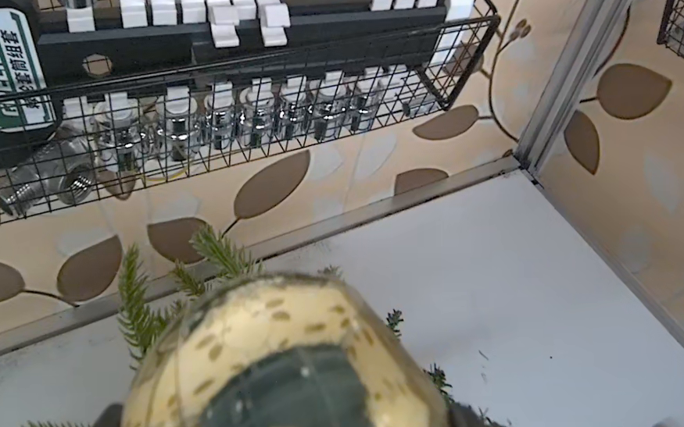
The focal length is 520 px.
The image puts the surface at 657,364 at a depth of 65.0 cm.
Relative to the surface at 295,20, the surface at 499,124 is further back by 49.9 cm.
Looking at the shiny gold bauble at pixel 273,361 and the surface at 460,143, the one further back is the surface at 460,143.
